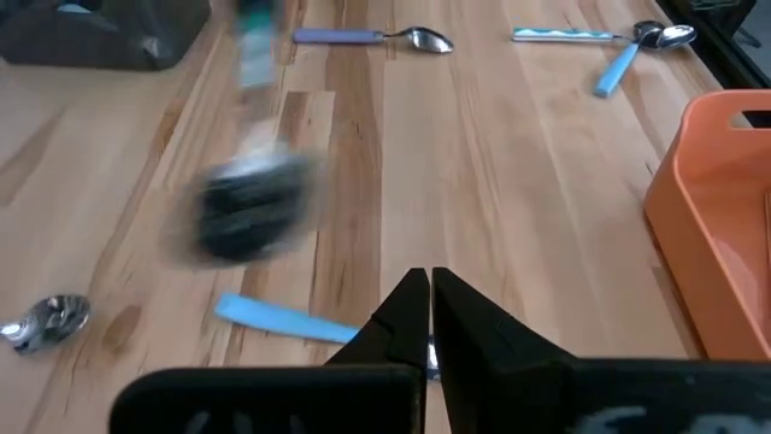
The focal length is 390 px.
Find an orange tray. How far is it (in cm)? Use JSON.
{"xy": [711, 186], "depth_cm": 28.9}
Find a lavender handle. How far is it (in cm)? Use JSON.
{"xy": [306, 35], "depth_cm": 40.2}
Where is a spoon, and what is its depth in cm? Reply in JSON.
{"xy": [429, 41], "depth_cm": 39.0}
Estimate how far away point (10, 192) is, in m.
0.289
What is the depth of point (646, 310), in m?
0.241
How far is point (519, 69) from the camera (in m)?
0.378
